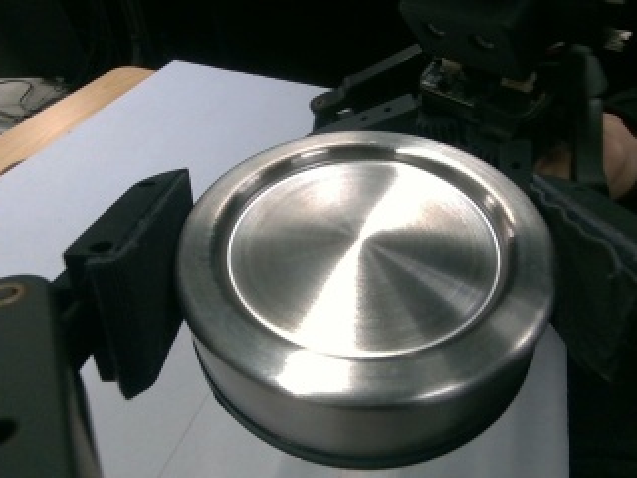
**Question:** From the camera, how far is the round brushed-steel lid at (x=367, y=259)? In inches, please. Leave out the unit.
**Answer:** 3.5

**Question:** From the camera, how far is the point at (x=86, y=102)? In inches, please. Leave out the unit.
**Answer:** 22.0

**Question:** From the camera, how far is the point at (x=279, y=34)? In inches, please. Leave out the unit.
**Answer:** 43.1

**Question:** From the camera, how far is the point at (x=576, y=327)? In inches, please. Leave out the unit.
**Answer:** 3.4

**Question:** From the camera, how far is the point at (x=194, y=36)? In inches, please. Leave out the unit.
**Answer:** 50.0

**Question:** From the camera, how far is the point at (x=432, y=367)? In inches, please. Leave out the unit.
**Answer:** 2.7

